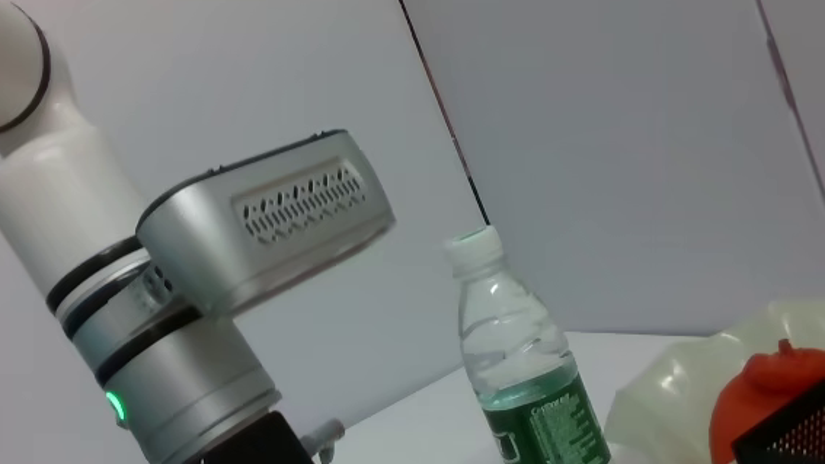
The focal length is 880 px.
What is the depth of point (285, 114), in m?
0.882
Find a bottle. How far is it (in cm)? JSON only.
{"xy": [523, 370], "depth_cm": 48.9}
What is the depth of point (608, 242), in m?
0.801
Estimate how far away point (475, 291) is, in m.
0.496
